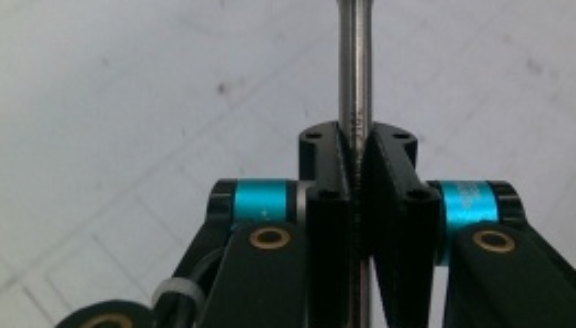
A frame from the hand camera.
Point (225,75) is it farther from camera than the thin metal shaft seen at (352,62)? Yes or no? yes
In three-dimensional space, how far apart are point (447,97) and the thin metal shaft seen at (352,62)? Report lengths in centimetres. Looks like 12.3 centimetres.
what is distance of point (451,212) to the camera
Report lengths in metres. I'd estimate 0.081 metres.
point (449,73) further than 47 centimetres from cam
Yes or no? no
